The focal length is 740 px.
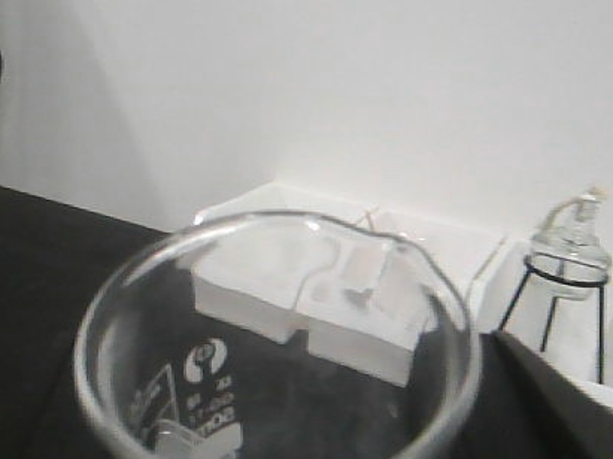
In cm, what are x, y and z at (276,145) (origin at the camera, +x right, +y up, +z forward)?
(-3.9, 11.3, 98.1)

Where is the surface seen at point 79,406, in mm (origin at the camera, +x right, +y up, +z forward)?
(-29, -22, 94)

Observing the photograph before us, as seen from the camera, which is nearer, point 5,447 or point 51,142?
point 5,447

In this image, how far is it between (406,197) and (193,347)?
815mm

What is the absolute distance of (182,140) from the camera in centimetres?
104.3

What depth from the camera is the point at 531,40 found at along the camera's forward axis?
0.82m

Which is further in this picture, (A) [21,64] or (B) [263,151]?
(A) [21,64]

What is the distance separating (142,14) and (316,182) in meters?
0.35

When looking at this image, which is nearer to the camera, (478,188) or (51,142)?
(478,188)

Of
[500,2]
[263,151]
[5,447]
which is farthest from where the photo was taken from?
[263,151]

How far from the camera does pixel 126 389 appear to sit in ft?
0.35

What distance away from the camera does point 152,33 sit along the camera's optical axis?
3.349 feet

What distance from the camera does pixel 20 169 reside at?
119.0cm

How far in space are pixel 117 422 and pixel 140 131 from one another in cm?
101.3

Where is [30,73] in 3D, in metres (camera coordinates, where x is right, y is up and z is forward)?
(-0.430, 0.244, 1.132)

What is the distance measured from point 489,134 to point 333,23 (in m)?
0.24

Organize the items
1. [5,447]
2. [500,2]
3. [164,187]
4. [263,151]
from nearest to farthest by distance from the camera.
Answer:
[5,447], [500,2], [263,151], [164,187]

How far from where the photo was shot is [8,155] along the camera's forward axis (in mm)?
1194

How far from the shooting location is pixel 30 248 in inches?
38.13

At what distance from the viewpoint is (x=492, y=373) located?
105mm

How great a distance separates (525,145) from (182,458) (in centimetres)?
78.5

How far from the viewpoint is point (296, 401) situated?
12.9 cm
